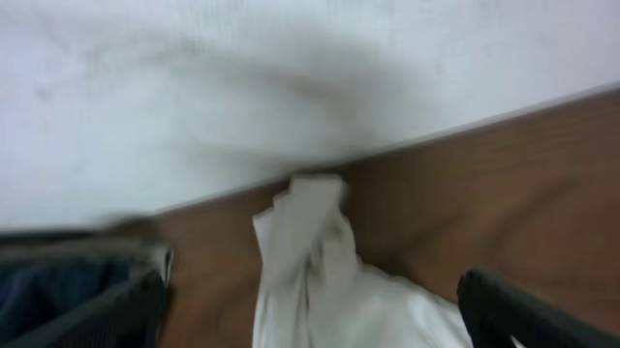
Operator: How far do I need to slide sideways to line up with the cloth at [46, 286]? A rough figure will do.
Robot: 6 inches left
